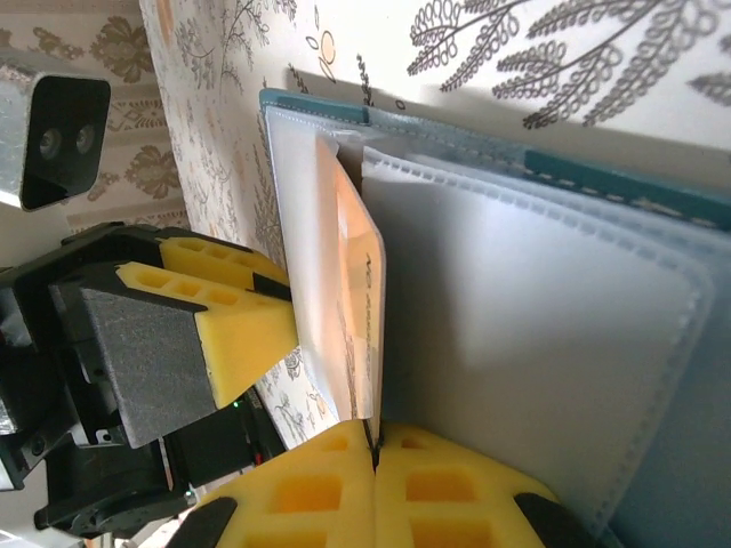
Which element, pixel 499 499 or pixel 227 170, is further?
pixel 227 170

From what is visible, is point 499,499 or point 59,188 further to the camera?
point 59,188

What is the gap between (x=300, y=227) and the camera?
0.397 feet

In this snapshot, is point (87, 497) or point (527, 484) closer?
point (527, 484)

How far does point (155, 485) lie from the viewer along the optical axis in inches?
12.52

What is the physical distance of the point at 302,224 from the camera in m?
0.121

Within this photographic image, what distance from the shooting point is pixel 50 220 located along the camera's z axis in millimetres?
153

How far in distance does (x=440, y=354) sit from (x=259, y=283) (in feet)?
0.381

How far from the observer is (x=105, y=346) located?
0.137 meters

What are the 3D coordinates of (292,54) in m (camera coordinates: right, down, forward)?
(-0.022, -0.062, 0.126)

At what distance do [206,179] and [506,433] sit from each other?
0.312 m

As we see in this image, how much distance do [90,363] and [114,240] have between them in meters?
0.056

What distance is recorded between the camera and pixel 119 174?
0.552 m

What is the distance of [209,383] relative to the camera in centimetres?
14.2

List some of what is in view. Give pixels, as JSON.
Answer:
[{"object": "orange card", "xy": [354, 308]}]

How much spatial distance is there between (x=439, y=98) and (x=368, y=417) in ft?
0.194

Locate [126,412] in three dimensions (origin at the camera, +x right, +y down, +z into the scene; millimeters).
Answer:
(-79, 45, 144)

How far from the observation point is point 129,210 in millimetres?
571
